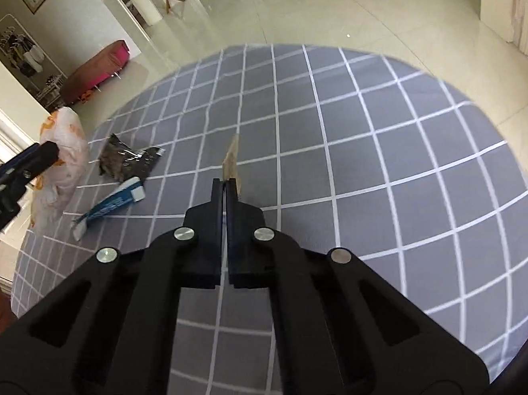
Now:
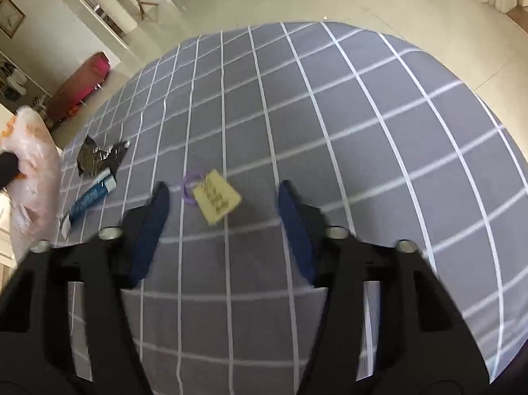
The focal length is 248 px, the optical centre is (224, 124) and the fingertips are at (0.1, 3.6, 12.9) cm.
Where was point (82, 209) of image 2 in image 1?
[101, 215]
